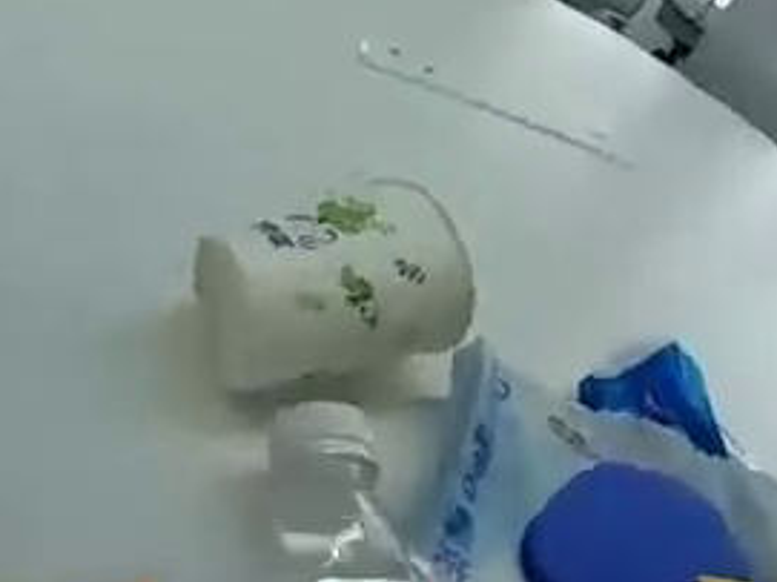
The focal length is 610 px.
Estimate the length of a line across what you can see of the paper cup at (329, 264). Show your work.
True size ~ 5.8 cm
Edges: (315, 203), (353, 367)
Size in the image = sqrt((353 - 315)**2 + (367 - 203)**2) = 168 px
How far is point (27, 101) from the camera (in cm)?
23.6
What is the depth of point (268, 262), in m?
0.18
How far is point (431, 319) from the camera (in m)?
0.21
